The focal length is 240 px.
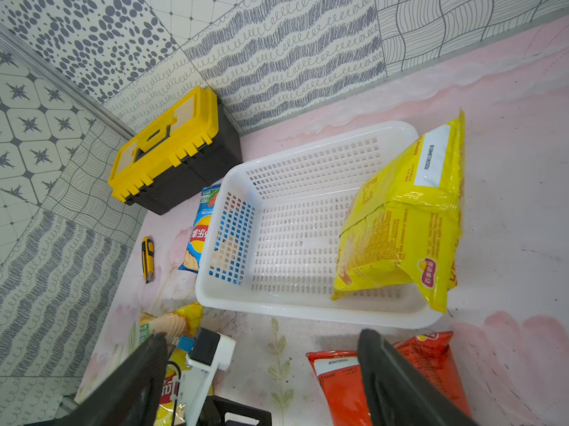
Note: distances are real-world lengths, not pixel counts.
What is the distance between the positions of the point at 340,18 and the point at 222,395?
0.695 meters

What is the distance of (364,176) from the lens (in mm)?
447

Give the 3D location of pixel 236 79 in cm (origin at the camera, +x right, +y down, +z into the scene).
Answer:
(-12.7, -32.6, 60.8)

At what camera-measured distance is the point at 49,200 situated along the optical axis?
1.926ft

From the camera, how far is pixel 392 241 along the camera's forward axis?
0.227 metres

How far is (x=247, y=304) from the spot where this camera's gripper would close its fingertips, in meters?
0.256

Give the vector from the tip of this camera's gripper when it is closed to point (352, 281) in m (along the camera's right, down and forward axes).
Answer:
(0.091, 0.030, 0.210)

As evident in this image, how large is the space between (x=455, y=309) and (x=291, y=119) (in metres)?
0.516

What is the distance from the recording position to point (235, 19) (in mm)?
491

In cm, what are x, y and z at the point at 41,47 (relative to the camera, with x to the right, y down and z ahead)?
(-64.9, -41.2, 56.1)

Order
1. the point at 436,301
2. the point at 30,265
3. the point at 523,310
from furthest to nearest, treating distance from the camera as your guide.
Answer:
1. the point at 30,265
2. the point at 523,310
3. the point at 436,301

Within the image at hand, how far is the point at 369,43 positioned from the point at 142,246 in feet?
2.483

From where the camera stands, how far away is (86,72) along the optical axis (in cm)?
61.5

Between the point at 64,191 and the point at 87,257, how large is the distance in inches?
7.51

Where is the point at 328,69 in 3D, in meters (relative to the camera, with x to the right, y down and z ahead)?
(0.100, -0.317, 0.571)

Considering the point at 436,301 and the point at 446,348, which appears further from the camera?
the point at 446,348

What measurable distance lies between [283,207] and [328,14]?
14.61 inches

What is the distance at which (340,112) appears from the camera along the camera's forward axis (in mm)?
577

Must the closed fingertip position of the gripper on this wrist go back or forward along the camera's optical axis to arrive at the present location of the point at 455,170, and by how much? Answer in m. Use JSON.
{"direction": "forward", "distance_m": 0.128}

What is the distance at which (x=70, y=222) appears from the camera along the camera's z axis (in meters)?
0.625

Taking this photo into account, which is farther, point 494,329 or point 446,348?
point 494,329

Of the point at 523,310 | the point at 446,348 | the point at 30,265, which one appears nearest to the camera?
the point at 446,348

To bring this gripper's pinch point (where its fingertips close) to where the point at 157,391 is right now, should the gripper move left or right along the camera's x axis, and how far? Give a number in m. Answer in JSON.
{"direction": "left", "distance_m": 0.039}

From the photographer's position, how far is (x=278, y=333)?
41.1 cm

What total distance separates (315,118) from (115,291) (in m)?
0.777

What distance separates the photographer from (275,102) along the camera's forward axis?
0.659 m

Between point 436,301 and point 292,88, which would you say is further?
point 292,88
